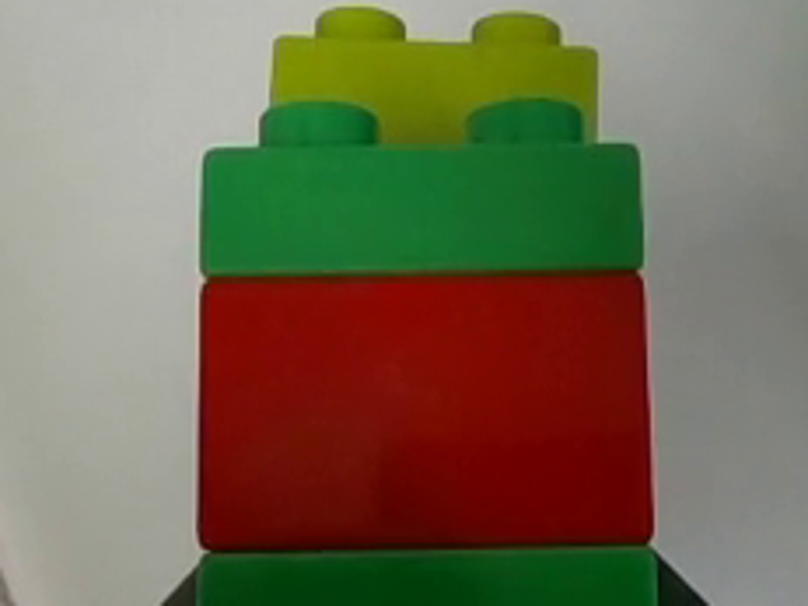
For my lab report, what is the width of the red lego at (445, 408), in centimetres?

I'd say 1.9 cm.

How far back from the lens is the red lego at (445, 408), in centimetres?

Approximately 9.5 cm.

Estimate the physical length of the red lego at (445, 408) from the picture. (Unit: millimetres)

My estimate is 31 mm.

